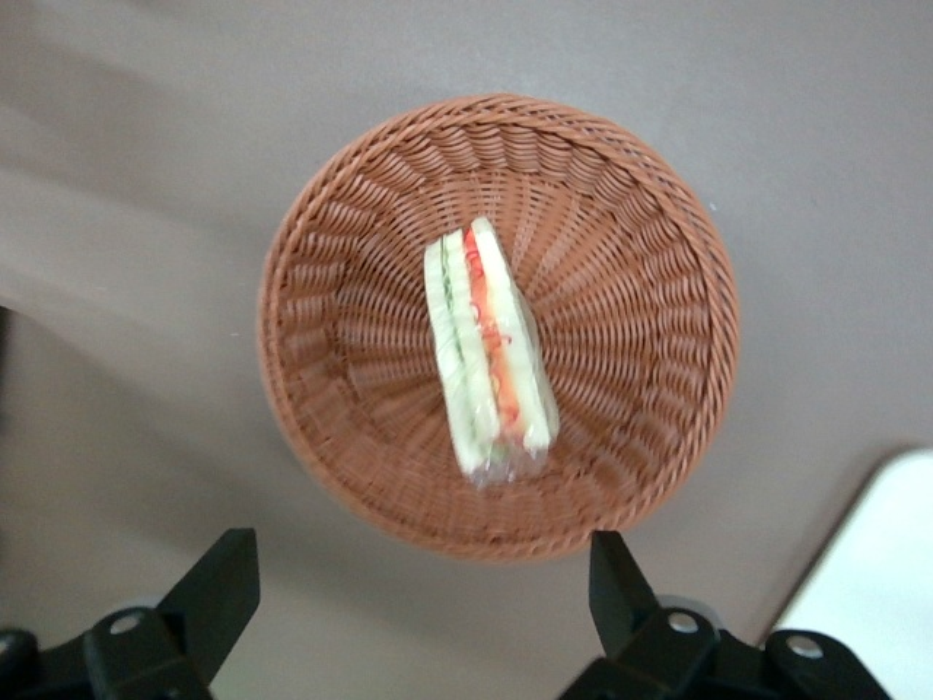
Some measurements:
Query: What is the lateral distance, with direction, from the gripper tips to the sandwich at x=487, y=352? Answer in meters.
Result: 0.022m to the right, more or less.
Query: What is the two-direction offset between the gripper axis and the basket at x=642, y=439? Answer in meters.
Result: Move 0.128m to the right and 0.038m down.
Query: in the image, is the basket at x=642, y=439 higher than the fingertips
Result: Yes.
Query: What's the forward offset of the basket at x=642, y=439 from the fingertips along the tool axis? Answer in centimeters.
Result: It's 21.1cm.
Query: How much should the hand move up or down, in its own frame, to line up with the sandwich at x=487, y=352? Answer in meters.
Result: It's 0.032m up.
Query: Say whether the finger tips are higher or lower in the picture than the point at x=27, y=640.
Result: The finger tips are higher in the picture.
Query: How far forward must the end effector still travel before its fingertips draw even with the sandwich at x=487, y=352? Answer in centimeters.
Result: Approximately 14.0cm.
